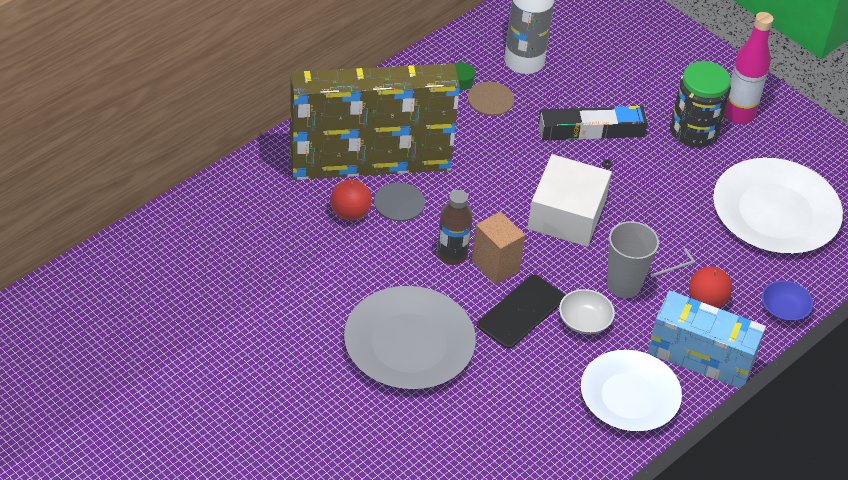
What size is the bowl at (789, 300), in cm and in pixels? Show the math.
Real span ~ 8.2 cm
Endpoints: (762, 300), (812, 300)
Span in pixels = 812 - 762 = 50 px
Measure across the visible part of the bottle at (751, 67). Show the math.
Real span ~ 5.8 cm
Endpoints: (735, 63), (767, 72)
Span in pixels = sqrt((767 - 735)**2 + (72 - 63)**2) = 33 px
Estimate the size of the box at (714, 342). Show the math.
Real span ~ 16.7 cm
Endpoints: (655, 320), (755, 358)
Span in pixels = sqrt((755 - 655)**2 + (358 - 320)**2) = 107 px
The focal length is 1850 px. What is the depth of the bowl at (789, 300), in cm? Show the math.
Depth = focal length * real span / span in pixels = 1850 * 8.2 / 50 = 303.4 cm
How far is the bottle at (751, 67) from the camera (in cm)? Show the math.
Depth = focal length * real span / span in pixels = 1850 * 5.8 / 33 = 325.2 cm
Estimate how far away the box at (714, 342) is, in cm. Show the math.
Depth = focal length * real span / span in pixels = 1850 * 16.7 / 107 = 288.7 cm
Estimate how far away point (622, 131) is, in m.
3.30
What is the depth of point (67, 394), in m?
2.87
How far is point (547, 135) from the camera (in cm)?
329.0
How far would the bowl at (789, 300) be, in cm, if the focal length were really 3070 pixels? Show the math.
Depth = focal length * real span / span in pixels = 3070 * 8.2 / 50 = 503.5 cm
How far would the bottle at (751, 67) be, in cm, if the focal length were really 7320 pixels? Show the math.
Depth = focal length * real span / span in pixels = 7320 * 5.8 / 33 = 1286.5 cm
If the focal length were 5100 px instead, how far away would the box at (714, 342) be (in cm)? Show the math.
Depth = focal length * real span / span in pixels = 5100 * 16.7 / 107 = 796.0 cm
